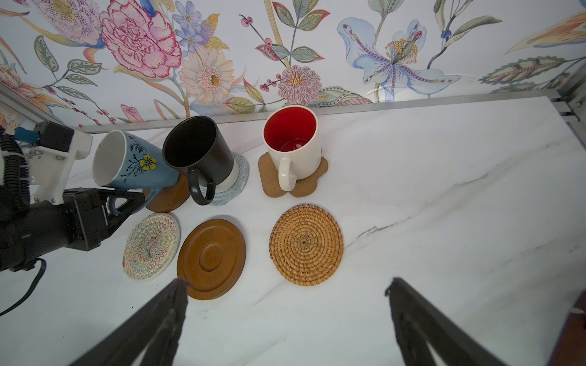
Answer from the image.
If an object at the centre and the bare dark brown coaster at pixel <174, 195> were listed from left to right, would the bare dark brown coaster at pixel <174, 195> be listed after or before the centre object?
Before.

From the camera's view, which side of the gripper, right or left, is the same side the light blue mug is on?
Left.

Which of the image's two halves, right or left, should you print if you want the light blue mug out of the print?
Right.

